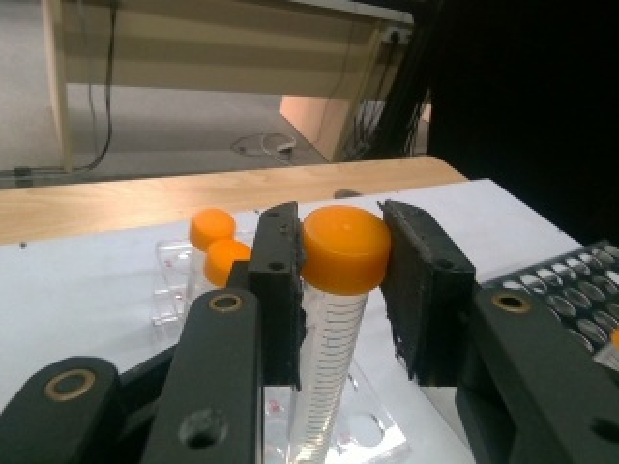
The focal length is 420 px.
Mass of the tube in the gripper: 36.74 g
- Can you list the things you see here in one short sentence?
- There are clear tubes with orange caps, clear plastic racks, a dark tray with round holes, a white-topped table, a dark gripper and some cables on the floor.
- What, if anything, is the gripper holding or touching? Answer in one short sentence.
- The gripper is holding a clear tube by its orange cap.
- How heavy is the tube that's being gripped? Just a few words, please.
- 36.74 g
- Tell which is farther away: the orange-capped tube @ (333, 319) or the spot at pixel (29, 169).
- The spot at pixel (29, 169)
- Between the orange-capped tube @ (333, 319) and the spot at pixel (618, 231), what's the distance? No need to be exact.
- 1.2 m
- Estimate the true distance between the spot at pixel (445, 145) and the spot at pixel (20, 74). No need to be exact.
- 2.0 m
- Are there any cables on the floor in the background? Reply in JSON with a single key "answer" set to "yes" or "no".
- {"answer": "yes"}
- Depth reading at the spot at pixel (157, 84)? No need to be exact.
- 1.4 m
